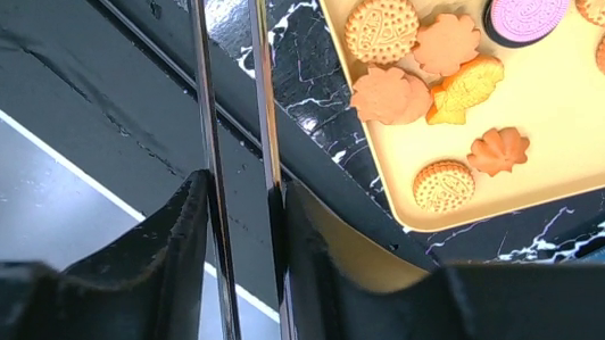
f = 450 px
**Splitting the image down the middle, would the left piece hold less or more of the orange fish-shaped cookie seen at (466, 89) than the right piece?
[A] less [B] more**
[A] less

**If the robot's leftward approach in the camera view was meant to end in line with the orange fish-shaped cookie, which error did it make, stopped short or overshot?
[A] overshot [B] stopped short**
[A] overshot

